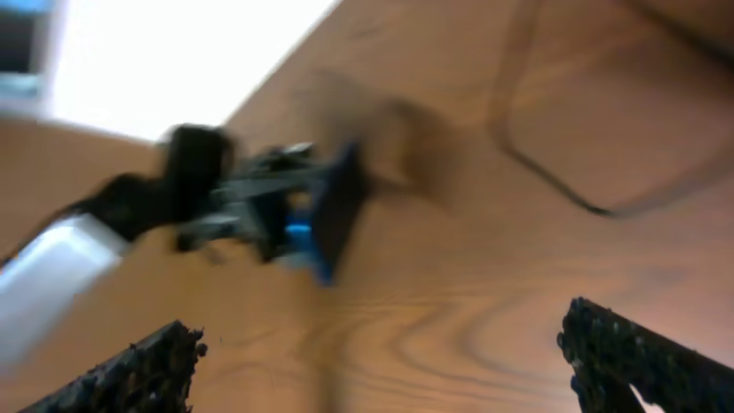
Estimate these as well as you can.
What distance separates the point at pixel (327, 218) from the camera?
About 12.5 in.
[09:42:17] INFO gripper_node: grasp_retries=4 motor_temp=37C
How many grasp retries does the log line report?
4 retries
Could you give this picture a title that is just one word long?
Workbench
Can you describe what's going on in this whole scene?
A blurry view looks over a brown wood-grain surface, with dark, rough-textured gripper fingers poking in at the bottom corners. On the left is a dark mechanical-looking object with a blue-edged flat part and a whitish section, and a thin dark line curves across the upper right. A bright white area fills part of the top left.
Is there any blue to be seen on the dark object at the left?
Yes, there is a bright blue patch on it.
in the picture how much farther away the spot at pixel (153, 61) is than the spot at pixel (262, 215)
About 15.2 in.
8 in: is the spot at pixel (681, 212) farther than that from the camera? (Y/N)
Y.
